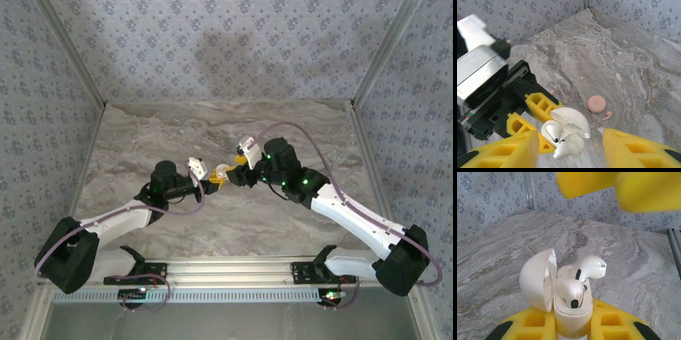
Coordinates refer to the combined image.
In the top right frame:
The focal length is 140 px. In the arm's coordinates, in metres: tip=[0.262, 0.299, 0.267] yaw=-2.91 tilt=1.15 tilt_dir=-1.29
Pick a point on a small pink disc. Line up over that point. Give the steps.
Small pink disc: pixel (596, 104)
Going straight down, the gripper lands at: (577, 153)
Offset right in the image ≈ 0.042 m
Offset up in the image ≈ 0.159 m
Image right, in the arm's axes = (cos(yaw), sin(yaw)) = (cos(-2.91), sin(-2.91)) = (-0.973, -0.230)
Image up, in the arm's axes = (-sin(yaw), cos(yaw)) = (0.230, -0.973)
Move = offset right × image right + offset up × image up = 0.042 × (-0.973, -0.230) + 0.159 × (0.230, -0.973) = (-0.004, -0.164) m
Goal = tip + move = (0.262, 0.299) + (-0.004, -0.164) = (0.258, 0.135) m
Length of the move = √((-0.004)² + (-0.164)²) = 0.164 m
Already lined up (within 0.02 m)? 0.164 ≥ 0.02, so no
